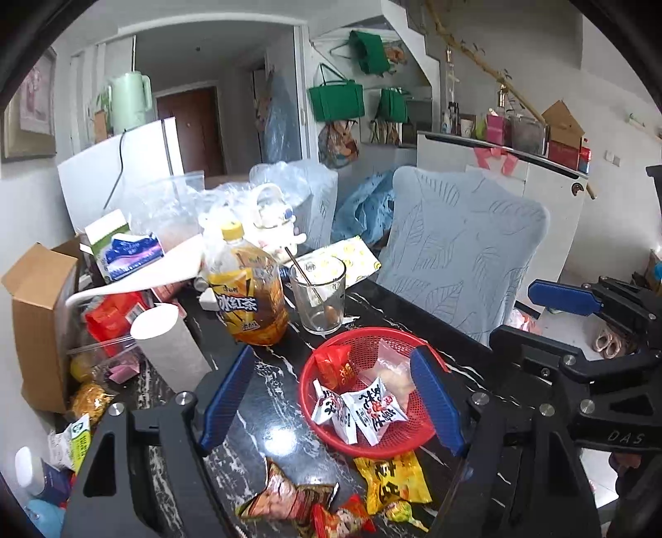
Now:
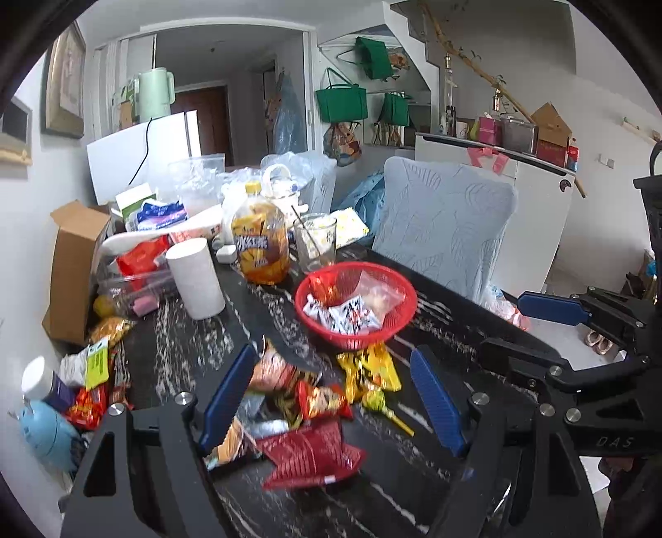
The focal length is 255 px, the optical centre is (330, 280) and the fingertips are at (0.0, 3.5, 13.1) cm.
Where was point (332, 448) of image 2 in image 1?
out of view
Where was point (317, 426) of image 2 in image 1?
out of view
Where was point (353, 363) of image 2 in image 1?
[376, 473]
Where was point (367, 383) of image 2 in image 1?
[393, 498]
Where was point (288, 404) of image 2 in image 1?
[303, 528]
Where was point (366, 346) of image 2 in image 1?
[391, 457]
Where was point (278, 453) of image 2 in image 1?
out of view
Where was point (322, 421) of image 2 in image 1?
out of view
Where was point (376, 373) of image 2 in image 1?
[403, 486]
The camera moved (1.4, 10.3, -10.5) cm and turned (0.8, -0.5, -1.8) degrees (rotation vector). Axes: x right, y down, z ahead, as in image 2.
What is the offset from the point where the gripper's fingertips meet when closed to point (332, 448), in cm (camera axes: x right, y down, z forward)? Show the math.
In image 1: out of view, so can't triangulate
Depth by eye ≈ 18.5 cm
Right of the camera ≈ 0.2 cm
Down from the camera ≈ 14.5 cm
From the fingertips = (right, down, depth) - fingertips = (0.2, 14.5, 18.5) - (0.0, 3.5, 13.1) = (0.2, 11.0, 5.4) cm
Would the fingertips close on that exact spot? no
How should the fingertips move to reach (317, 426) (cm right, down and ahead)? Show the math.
In image 1: out of view, so can't triangulate
Depth by eye ≈ 23.1 cm
Right of the camera ≈ -1.2 cm
Down from the camera ≈ 15.1 cm
From the fingertips = (right, down, depth) - fingertips = (-1.2, 15.1, 23.1) - (0.0, 3.5, 13.1) = (-1.2, 11.6, 10.0) cm
Would the fingertips close on that exact spot? no
